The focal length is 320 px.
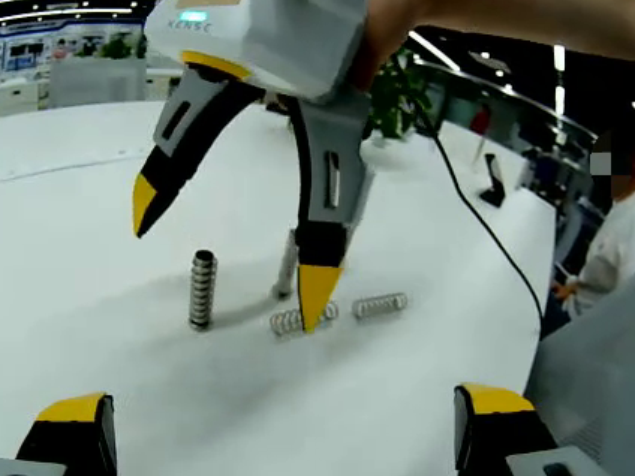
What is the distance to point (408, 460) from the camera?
15.4cm

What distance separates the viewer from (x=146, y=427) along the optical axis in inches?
5.11

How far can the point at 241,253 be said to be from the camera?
0.972 ft

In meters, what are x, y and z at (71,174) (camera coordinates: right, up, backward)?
(-0.344, 0.095, -0.344)

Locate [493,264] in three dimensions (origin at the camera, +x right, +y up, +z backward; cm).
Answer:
(27.8, -3.8, -44.5)

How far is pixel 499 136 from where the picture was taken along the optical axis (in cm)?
503.2

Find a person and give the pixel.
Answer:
(626, 229)

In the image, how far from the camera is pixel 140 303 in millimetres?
205

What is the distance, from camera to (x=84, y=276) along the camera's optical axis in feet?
0.675

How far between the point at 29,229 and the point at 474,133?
1606 mm

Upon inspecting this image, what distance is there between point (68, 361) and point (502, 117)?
21.365ft

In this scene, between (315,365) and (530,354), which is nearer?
(315,365)

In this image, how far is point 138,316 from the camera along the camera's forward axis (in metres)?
0.194

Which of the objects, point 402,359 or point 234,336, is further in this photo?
point 402,359

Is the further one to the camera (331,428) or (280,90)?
(331,428)

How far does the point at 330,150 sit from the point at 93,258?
0.223m

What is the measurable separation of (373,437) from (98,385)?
169 millimetres

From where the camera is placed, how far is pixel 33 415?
0.330ft
